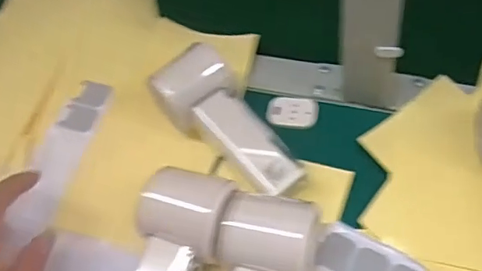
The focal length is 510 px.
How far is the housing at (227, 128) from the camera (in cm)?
40.7
